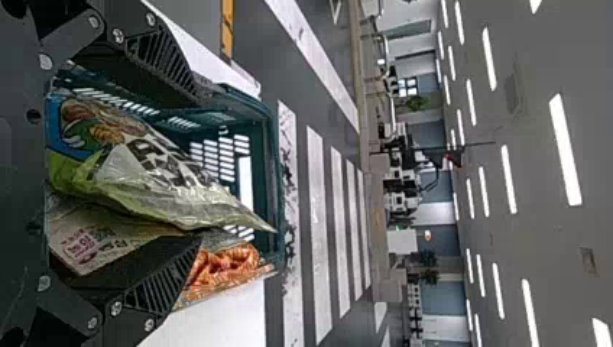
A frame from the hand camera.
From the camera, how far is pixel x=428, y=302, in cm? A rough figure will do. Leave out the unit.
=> 1350
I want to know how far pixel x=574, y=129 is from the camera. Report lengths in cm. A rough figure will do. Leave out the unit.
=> 329
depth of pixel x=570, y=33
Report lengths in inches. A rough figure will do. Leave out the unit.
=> 128
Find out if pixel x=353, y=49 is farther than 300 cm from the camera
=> Yes.
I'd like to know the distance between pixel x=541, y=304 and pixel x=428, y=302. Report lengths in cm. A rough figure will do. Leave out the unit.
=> 970
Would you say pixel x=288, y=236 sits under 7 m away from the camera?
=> Yes.
